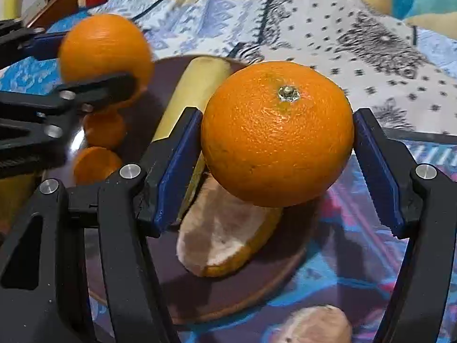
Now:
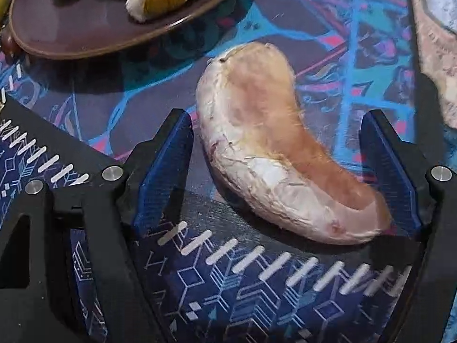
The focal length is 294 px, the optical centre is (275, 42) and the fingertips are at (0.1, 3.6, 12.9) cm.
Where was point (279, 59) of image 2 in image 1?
[339, 325]
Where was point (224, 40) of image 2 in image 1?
[284, 292]
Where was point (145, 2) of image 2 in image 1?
[202, 270]
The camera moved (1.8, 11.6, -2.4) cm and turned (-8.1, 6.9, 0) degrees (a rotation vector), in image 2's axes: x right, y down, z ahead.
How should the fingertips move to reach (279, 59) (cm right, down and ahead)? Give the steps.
In image 1: (339, 325)
Lens distortion: too large to triangulate
Estimated depth ≈ 13.6 cm
Right of the camera = (x − centre x) × depth ÷ focal length = (279 − 275) × 13.6 ÷ 294 = 0.2 cm
Down from the camera = (y − centre y) × depth ÷ focal length = (59 − 42) × 13.6 ÷ 294 = 0.8 cm
From the fingertips = (right, down, depth) − fingertips = (0.2, 0.8, 13.6) − (0.1, 3.6, 12.9) = (0.1, -2.8, 0.7) cm
Between the fingers? no
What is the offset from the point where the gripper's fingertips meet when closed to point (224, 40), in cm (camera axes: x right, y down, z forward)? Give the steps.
In image 1: (284, 292)
Lens distortion: too large to triangulate
Estimated depth ≈ 15.6 cm
Right of the camera = (x − centre x) × depth ÷ focal length = (224 − 275) × 15.6 ÷ 294 = -2.7 cm
Down from the camera = (y − centre y) × depth ÷ focal length = (40 − 42) × 15.6 ÷ 294 = -0.1 cm
From the fingertips = (right, down, depth) − fingertips = (-2.7, -0.1, 15.6) − (0.1, 3.6, 12.9) = (-2.8, -3.7, 2.7) cm
Between the fingers? no
